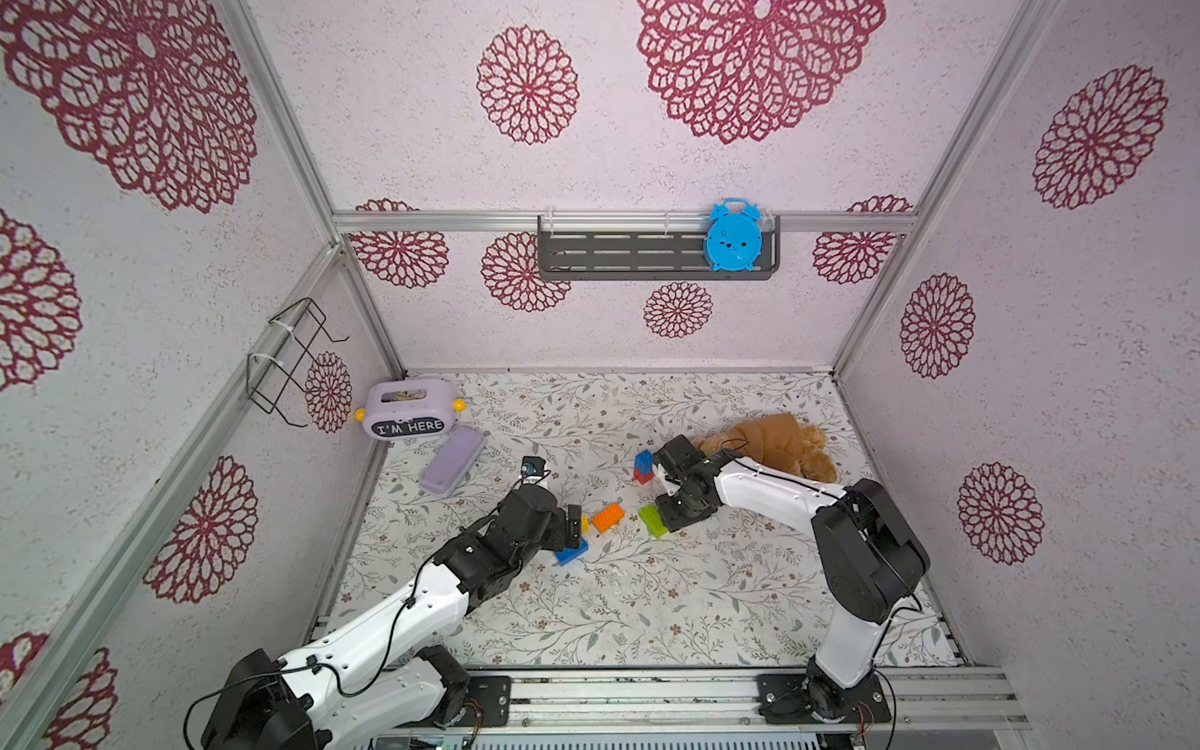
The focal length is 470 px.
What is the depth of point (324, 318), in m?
0.874
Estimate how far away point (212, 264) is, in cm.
67.4
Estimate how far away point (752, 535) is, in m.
0.948
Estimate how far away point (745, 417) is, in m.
1.143
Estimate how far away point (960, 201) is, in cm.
87.7
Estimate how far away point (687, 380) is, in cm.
122.9
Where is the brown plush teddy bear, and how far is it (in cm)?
(802, 450), 97.8 cm
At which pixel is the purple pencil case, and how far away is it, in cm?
(447, 468), 101.1 cm
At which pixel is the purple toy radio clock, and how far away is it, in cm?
(417, 407), 104.0 cm
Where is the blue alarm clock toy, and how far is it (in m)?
(732, 237), 0.904 m
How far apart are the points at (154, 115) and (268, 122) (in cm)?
23.4
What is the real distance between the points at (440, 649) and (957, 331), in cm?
106.9
